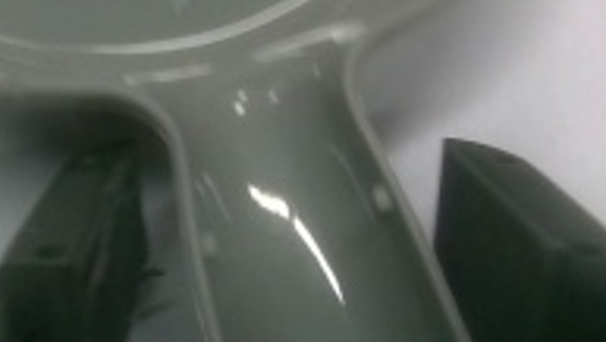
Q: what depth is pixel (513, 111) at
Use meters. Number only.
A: 0.136
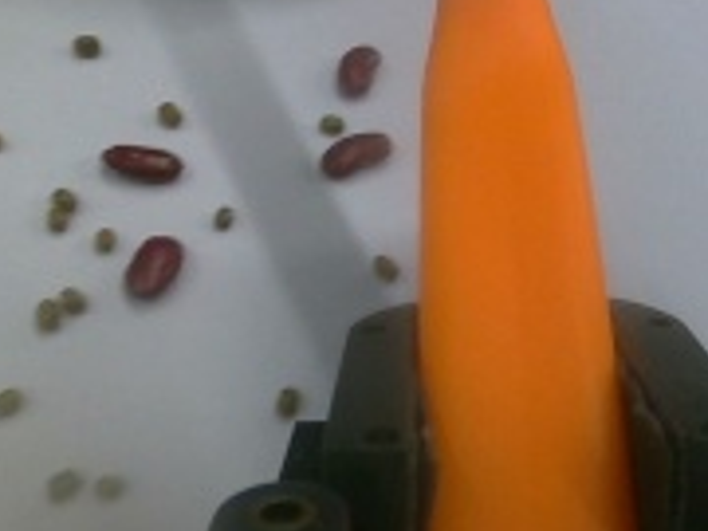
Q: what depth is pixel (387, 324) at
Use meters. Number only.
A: 0.105
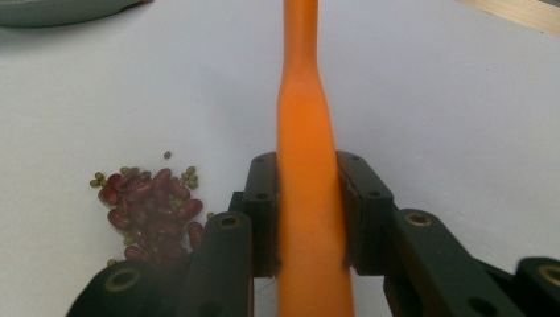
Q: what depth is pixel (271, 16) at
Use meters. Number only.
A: 0.258
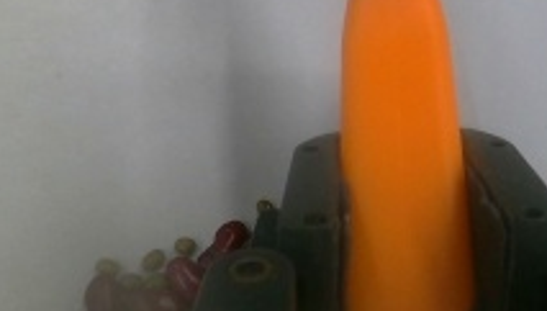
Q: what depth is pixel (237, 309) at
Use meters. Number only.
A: 0.064
